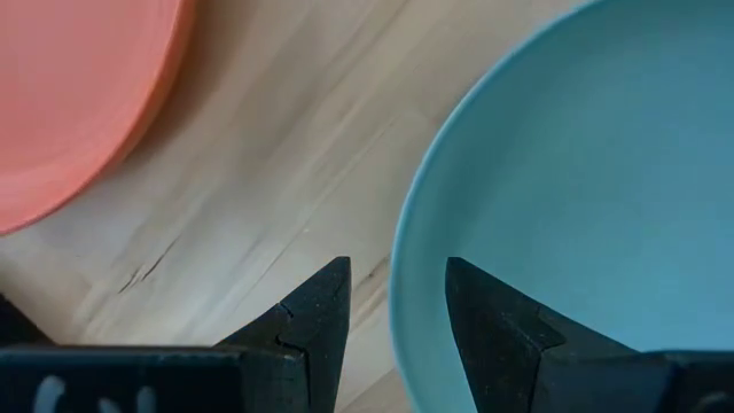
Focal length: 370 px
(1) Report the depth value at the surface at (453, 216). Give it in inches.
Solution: 4.9 in
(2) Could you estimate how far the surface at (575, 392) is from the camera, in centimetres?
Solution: 5.2 cm
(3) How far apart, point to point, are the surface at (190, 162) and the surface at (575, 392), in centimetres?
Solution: 13.6 cm
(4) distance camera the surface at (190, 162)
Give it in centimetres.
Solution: 13.8 cm
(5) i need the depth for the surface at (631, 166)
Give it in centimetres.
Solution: 11.7 cm
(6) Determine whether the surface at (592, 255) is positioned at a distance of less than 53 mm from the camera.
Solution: No
